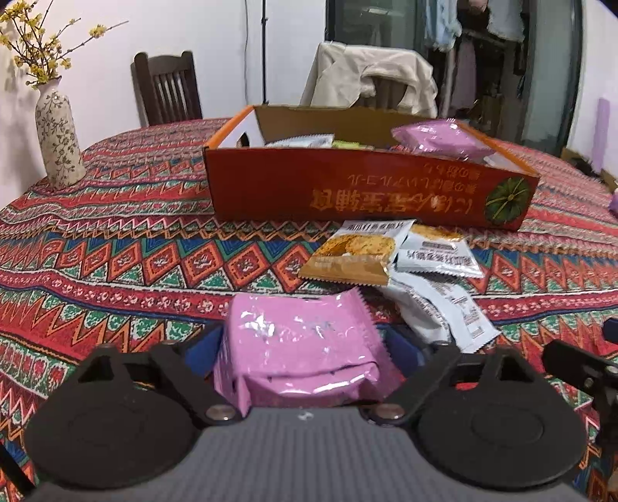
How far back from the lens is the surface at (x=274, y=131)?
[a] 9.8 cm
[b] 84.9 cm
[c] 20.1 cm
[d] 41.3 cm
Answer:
d
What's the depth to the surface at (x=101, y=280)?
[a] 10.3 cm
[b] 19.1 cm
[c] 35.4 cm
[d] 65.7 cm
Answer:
b
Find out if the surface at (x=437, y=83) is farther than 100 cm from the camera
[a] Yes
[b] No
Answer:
a
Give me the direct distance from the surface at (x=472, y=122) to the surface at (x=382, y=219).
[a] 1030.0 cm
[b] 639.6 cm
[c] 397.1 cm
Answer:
c
